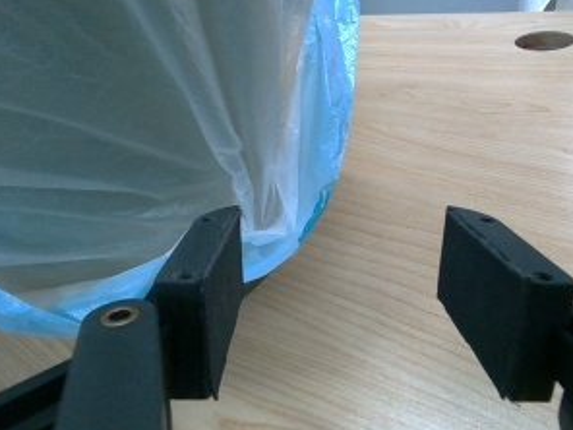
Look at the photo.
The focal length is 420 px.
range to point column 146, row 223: 16 centimetres.
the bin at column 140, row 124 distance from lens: 14 centimetres.
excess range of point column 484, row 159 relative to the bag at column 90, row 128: 13 centimetres.
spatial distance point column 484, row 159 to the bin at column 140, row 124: 21 centimetres.
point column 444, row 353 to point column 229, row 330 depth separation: 8 centimetres.
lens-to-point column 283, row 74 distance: 16 centimetres.
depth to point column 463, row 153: 27 centimetres.
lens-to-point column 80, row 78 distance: 12 centimetres.
